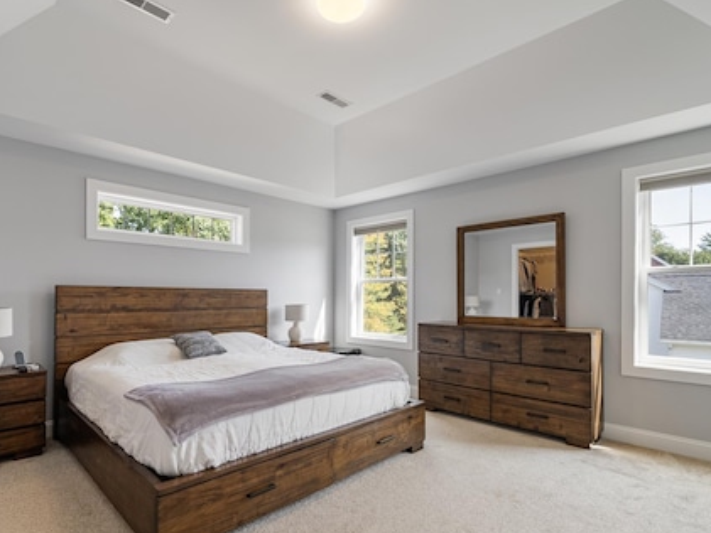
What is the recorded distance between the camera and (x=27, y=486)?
7.72ft

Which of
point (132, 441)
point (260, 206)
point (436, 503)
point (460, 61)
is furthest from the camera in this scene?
point (260, 206)

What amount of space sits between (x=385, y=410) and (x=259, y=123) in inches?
119

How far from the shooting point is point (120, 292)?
144 inches

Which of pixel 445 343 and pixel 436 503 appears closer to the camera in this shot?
pixel 436 503

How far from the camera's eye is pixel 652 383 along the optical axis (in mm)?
3528

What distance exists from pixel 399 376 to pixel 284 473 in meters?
1.27

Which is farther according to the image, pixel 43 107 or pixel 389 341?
pixel 389 341

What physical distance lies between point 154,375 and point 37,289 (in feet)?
5.11

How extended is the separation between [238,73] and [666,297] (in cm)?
408

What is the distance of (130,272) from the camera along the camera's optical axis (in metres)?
3.87

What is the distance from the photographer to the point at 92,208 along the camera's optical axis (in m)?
3.63

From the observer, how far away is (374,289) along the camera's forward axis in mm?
5612

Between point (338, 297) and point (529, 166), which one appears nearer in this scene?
point (529, 166)

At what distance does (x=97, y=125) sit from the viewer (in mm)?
3214

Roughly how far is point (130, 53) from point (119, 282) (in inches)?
77.0

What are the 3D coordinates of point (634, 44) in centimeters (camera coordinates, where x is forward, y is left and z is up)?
(314, -188, 150)

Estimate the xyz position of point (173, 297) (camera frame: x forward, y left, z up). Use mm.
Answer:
(4014, 1846, -325)

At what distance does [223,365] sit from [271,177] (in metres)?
2.20

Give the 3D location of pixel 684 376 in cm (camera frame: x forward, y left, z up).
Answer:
(338, -252, -88)

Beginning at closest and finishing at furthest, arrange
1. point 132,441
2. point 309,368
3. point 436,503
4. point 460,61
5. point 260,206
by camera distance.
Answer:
point 132,441
point 436,503
point 309,368
point 460,61
point 260,206

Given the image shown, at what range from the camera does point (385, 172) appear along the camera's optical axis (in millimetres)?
4698

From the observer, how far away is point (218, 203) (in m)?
4.58
